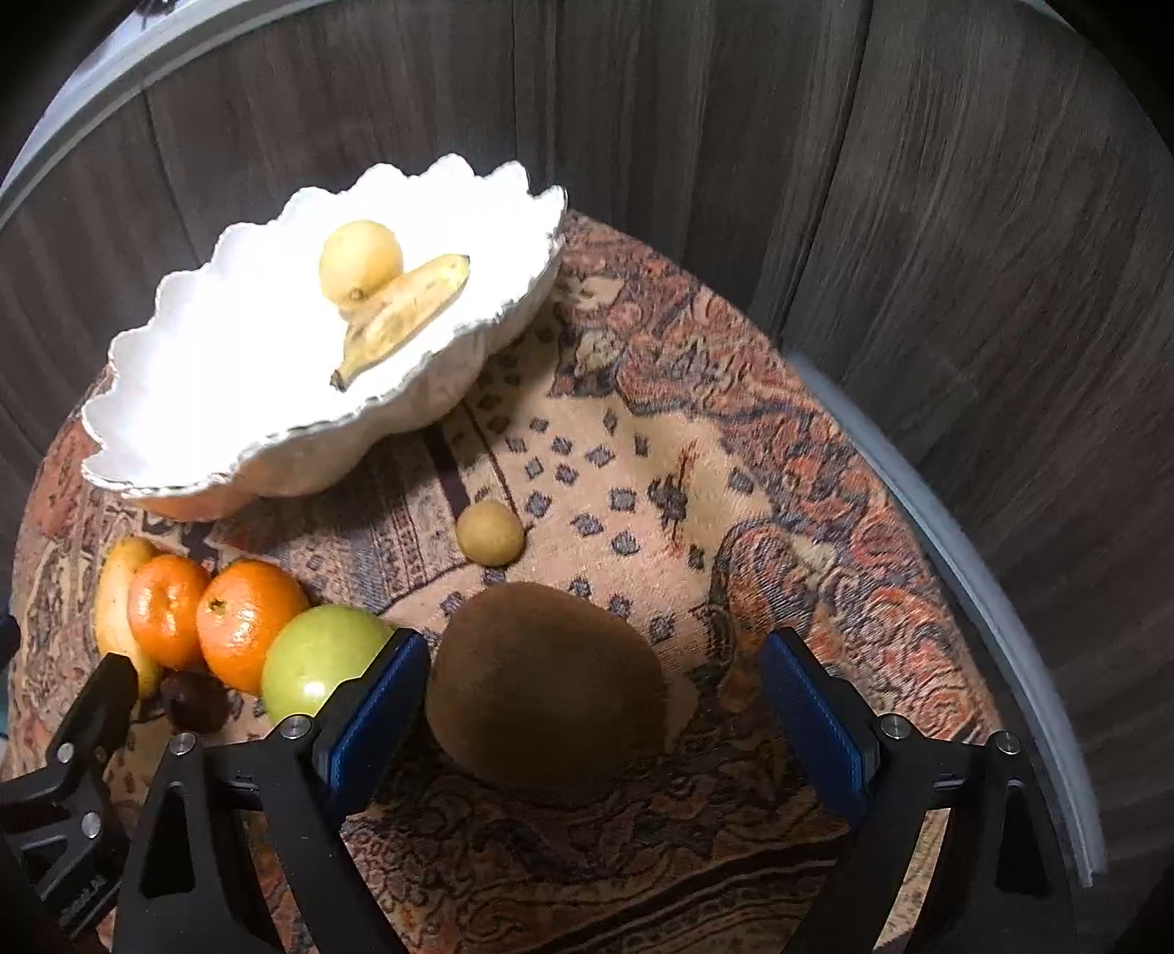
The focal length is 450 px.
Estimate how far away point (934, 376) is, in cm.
20.1
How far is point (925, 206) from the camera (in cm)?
15.0
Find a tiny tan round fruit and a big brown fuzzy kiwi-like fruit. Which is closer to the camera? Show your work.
Tiny tan round fruit: pixel (490, 533), depth: about 14.5 cm
Big brown fuzzy kiwi-like fruit: pixel (545, 690), depth: about 9.3 cm
Compare the depths: 9.3 < 14.5
Answer: big brown fuzzy kiwi-like fruit
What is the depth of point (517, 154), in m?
0.42
